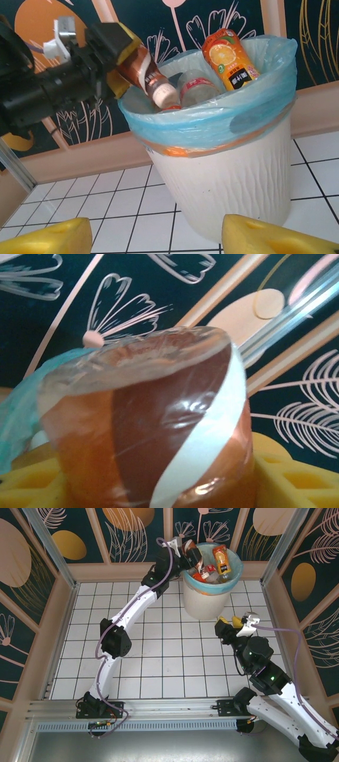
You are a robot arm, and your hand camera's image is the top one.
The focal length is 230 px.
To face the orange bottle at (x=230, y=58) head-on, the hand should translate 12.6 cm right and 2.8 cm up.
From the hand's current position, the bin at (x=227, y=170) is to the right.
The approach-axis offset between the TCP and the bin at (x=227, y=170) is 20.4 cm.
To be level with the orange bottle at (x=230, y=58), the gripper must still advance 33.0 cm.
